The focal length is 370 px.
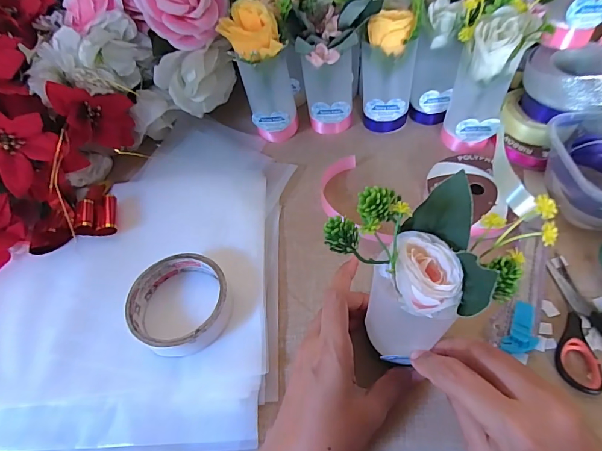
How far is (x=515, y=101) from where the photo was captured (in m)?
0.41

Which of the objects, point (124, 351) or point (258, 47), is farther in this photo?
point (258, 47)

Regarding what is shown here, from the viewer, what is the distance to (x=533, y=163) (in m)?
0.40

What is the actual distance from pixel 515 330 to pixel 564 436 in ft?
0.40

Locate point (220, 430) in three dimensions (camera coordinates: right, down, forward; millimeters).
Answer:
(-61, 152, 279)

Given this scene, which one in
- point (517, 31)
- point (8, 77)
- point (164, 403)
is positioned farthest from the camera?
point (8, 77)

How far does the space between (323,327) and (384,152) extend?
0.25m

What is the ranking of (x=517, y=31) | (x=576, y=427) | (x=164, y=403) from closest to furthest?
(x=576, y=427) → (x=164, y=403) → (x=517, y=31)

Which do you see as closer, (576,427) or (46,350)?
(576,427)

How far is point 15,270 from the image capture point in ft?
1.24

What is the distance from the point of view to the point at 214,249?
1.192 ft

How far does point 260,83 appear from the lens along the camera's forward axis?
16.41 inches

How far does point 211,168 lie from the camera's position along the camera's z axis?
0.43m

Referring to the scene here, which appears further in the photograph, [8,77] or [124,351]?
[8,77]

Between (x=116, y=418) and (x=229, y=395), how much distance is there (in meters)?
0.09

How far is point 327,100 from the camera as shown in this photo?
17.66 inches

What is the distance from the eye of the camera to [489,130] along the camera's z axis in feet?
1.31

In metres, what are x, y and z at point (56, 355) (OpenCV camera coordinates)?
(-0.209, 0.111, 0.318)

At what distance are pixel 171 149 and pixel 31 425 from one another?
300 mm

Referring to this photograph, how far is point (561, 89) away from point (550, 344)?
0.811 feet

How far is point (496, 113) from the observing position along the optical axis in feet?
1.29

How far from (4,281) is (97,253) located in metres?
0.09

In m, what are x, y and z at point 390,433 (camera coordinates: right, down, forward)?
(0.065, 0.150, 0.271)
